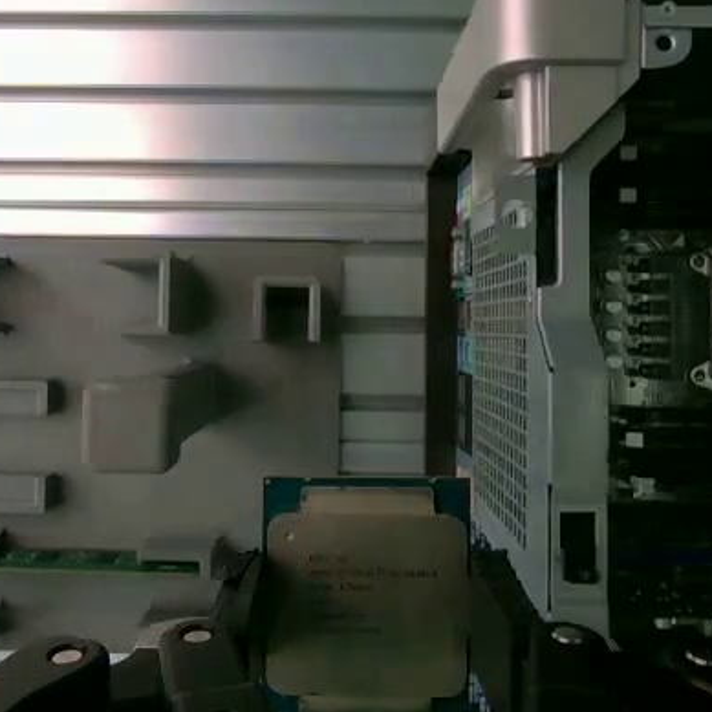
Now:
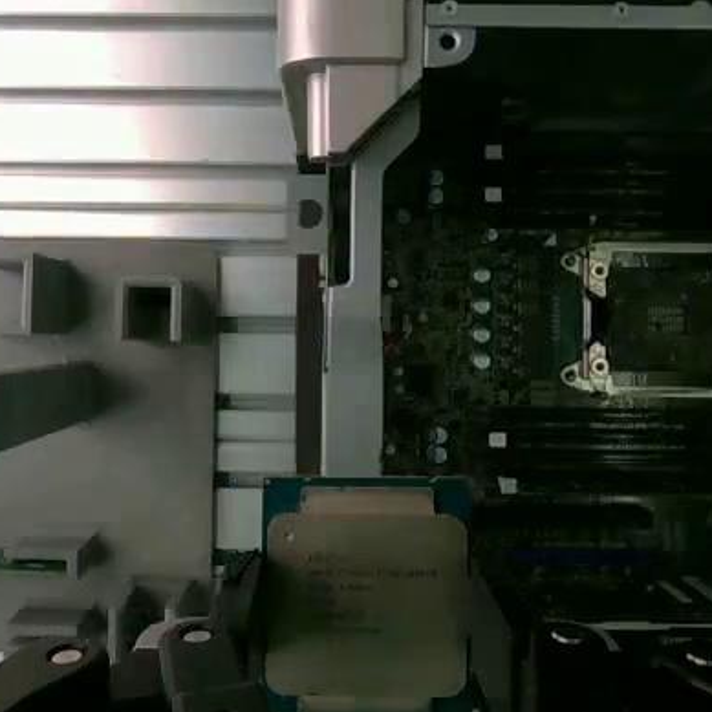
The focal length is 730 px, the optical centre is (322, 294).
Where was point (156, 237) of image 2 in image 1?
[278, 237]
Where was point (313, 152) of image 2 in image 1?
[524, 153]
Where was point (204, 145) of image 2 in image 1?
[325, 145]
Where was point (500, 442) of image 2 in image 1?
[637, 442]
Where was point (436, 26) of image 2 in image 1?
[653, 27]
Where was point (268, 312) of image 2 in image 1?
[391, 312]
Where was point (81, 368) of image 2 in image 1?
[206, 369]
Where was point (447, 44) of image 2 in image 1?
[663, 46]
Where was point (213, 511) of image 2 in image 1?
hidden
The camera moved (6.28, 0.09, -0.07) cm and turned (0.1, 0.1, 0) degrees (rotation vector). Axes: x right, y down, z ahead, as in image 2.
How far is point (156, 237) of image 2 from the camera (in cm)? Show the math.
Match in image 1: (278, 237)
Lens distortion: small
With the camera's turn undone = (278, 237) rotated by (-0.1, -0.1, 0) degrees = (277, 238)
Parallax in x = 277 - 156 = 121 px
Pixels from centre = 277 - 322 = -45 px
Depth = (focal length × move right - pixels from centre × move ahead) / parallax = (730 × 6.28 - (-45) × (-0.07)) / 121 = (4584.4 - 3.15) / 121 = 4581.25 / 121 = 37.9 cm
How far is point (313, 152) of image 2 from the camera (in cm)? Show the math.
Match in image 1: (524, 153)
Lens distortion: small
With the camera's turn undone = (524, 153) rotated by (-0.1, -0.1, 0) degrees = (523, 154)
Parallax in x = 523 - 313 = 210 px
Pixels from centre = 523 - 322 = 201 px
Depth = (focal length × move right - pixels from centre × move ahead) / parallax = (730 × 6.28 - 201 × (-0.07)) / 210 = (4584.4 - (-14.07)) / 210 = 4598.47 / 210 = 21.9 cm
